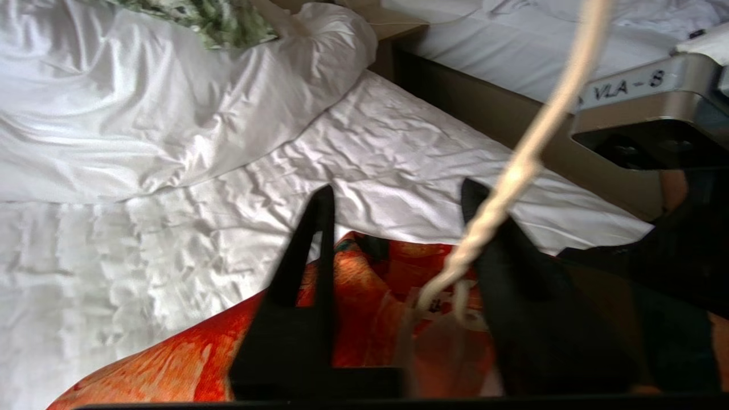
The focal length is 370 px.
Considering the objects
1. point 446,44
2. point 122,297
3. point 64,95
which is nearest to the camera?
point 122,297

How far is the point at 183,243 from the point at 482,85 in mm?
1315

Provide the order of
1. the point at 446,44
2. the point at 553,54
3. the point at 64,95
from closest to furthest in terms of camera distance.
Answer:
the point at 64,95 < the point at 553,54 < the point at 446,44

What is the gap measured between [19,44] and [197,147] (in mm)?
330

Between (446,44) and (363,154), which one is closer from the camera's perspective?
(363,154)

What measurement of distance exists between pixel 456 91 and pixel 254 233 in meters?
1.331

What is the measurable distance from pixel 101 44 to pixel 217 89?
8.43 inches

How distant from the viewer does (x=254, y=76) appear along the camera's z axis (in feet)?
2.551

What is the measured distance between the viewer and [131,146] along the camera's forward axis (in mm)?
731

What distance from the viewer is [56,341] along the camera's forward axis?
538mm

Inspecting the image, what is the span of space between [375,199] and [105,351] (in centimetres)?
46.6

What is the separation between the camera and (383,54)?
156.1 centimetres

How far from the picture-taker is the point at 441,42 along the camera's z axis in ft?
5.149

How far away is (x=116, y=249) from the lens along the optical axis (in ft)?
2.196

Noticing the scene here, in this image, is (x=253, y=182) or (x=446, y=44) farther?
(x=446, y=44)

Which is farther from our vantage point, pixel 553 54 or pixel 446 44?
pixel 446 44

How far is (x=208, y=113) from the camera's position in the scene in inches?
29.59

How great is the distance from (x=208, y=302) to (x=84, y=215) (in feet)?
1.371

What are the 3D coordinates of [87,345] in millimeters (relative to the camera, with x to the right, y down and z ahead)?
(-397, 194, 526)

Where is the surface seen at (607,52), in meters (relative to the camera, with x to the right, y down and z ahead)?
(0.725, -0.471, 1.073)

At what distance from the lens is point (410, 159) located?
28.52 inches

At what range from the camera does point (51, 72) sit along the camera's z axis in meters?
0.674

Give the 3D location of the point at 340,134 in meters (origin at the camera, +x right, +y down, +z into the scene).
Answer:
(-0.051, -0.173, 0.827)
